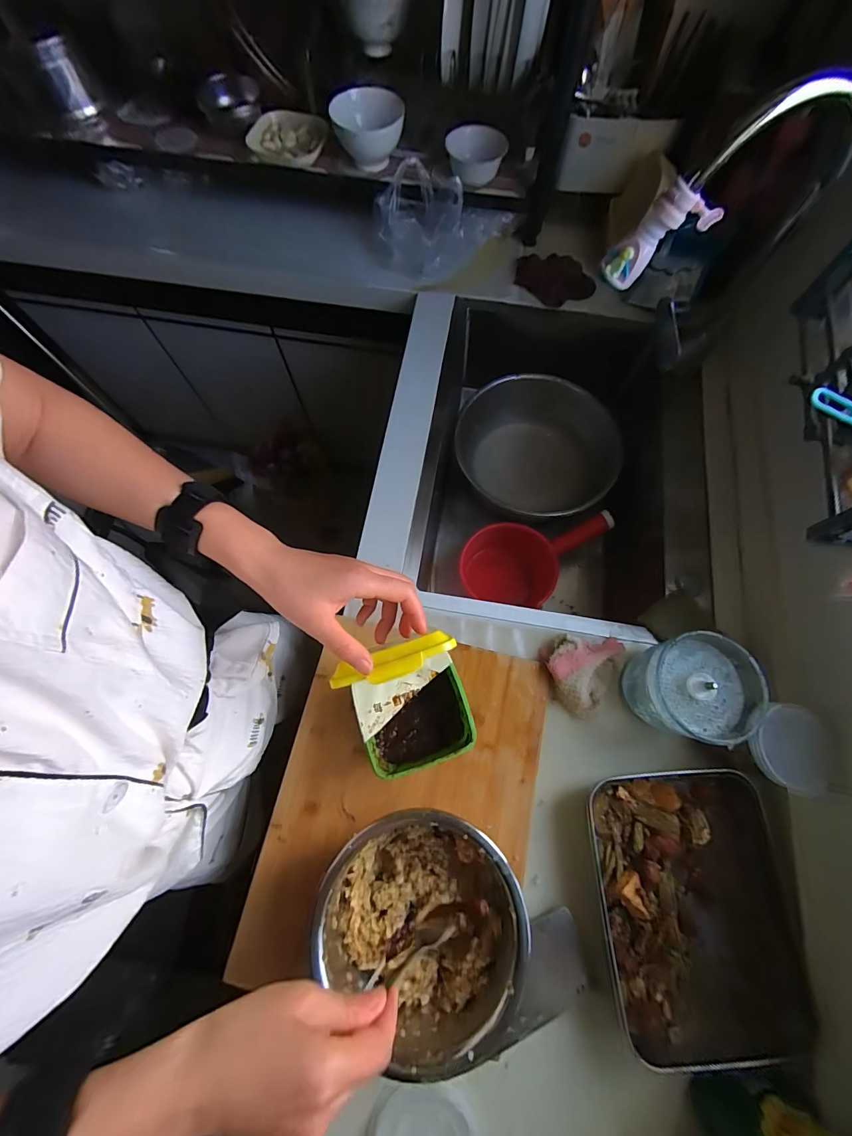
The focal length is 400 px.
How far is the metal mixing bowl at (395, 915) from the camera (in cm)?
41.3
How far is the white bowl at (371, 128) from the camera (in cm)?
72.1
